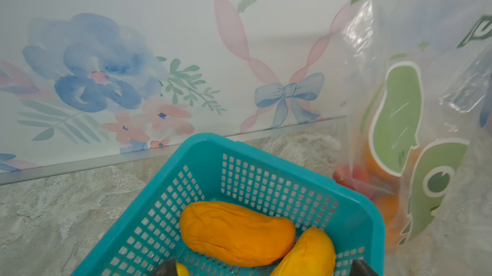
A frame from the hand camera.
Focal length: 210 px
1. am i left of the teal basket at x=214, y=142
No.
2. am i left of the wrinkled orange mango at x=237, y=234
No.
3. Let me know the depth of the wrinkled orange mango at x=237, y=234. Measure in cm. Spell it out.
Twenty-six centimetres.
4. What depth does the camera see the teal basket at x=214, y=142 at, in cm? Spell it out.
Twenty-nine centimetres.
